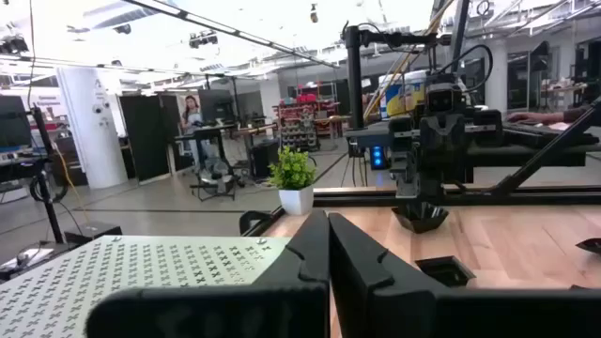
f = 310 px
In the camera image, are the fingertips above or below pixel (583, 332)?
above
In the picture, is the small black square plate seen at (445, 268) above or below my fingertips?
below
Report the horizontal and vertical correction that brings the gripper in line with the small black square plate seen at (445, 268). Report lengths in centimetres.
17.5 cm right; 19.9 cm down
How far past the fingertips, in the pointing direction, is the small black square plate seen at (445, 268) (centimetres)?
about 23.3 cm
